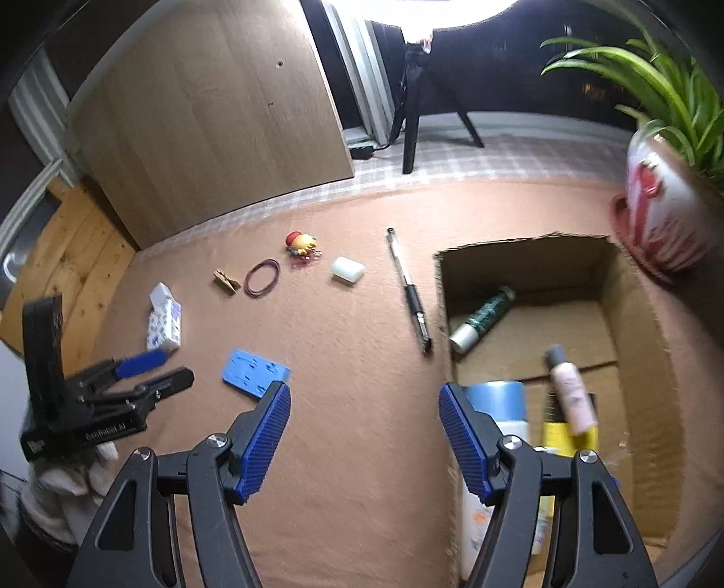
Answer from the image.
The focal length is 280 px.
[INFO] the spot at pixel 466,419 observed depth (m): 0.09
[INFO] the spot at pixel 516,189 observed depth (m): 0.30
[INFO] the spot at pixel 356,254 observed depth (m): 0.30
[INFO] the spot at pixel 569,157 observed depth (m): 0.31
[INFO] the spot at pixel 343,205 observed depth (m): 0.35
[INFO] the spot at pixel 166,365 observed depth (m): 0.30
